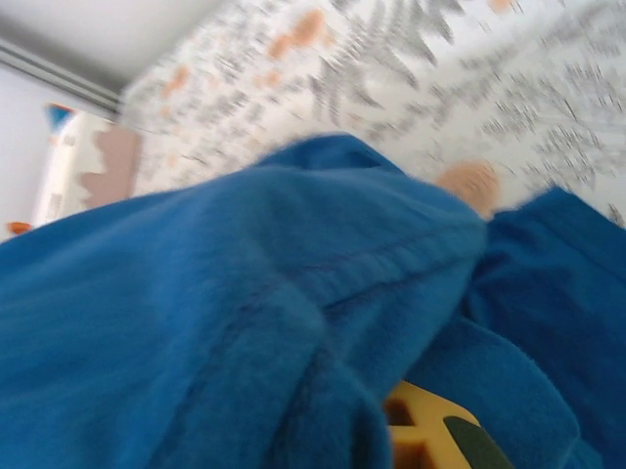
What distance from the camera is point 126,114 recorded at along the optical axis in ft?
2.25

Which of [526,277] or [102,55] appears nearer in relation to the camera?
[526,277]

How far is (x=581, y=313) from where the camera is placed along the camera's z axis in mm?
172

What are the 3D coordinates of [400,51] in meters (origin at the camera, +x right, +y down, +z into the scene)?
(0.067, -0.140, 0.295)

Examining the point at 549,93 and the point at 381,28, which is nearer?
the point at 549,93

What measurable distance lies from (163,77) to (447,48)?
19.32 inches

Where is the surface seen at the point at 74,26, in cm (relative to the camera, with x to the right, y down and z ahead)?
(-40.2, -34.8, 64.1)

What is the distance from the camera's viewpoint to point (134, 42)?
66.3 cm

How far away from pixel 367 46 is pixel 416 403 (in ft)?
1.03

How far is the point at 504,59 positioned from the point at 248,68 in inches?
11.42

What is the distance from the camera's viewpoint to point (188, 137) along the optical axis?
1.649 feet

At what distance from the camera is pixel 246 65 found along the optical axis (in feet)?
1.46

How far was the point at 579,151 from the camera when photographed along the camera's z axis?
19.8cm

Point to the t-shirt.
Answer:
(245, 322)

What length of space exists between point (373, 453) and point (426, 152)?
0.748 feet

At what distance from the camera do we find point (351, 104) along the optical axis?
31.6cm

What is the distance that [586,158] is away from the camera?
195 mm

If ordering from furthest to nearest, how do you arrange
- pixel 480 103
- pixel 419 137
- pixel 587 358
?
1. pixel 419 137
2. pixel 480 103
3. pixel 587 358
